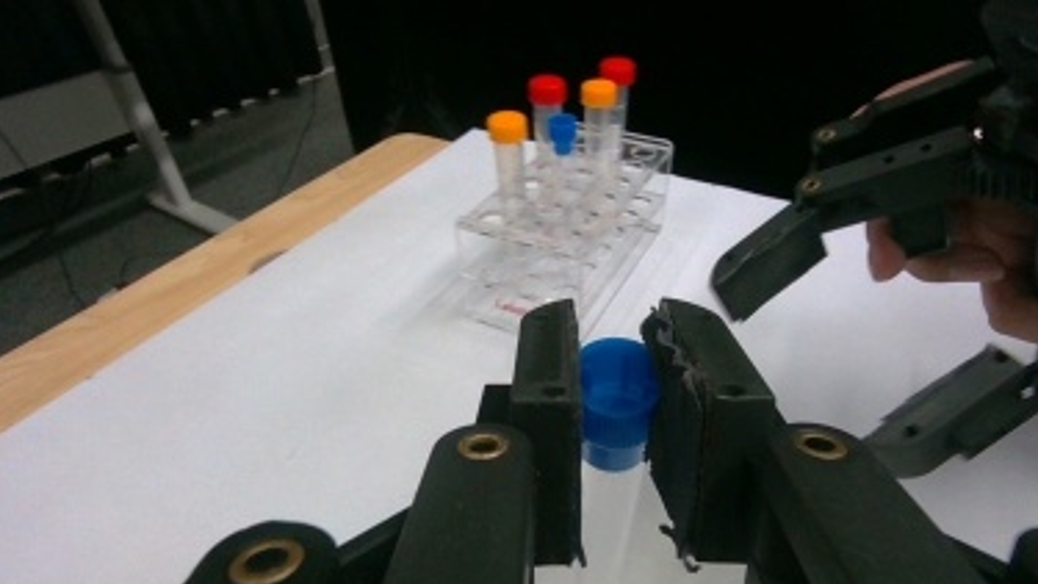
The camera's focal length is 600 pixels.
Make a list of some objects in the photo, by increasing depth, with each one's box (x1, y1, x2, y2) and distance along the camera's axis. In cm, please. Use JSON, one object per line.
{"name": "clear plastic tube rack", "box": [457, 122, 673, 332], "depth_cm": 34.6}
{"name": "red capped test tube", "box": [529, 72, 567, 158], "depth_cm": 35.7}
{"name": "red capped test tube", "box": [598, 55, 637, 133], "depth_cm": 38.2}

